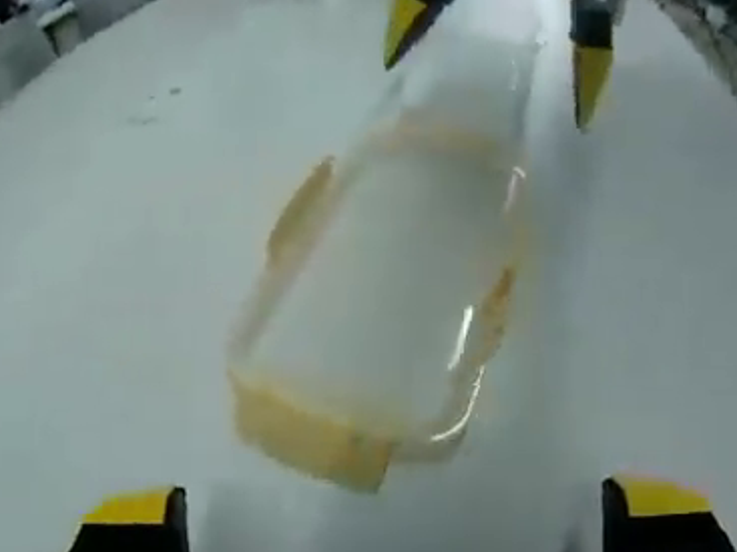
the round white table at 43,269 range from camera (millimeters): 232
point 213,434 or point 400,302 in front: point 213,434
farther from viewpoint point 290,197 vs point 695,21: point 695,21
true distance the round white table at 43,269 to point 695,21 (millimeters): 4535
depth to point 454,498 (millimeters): 136
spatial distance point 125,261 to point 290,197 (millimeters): 108
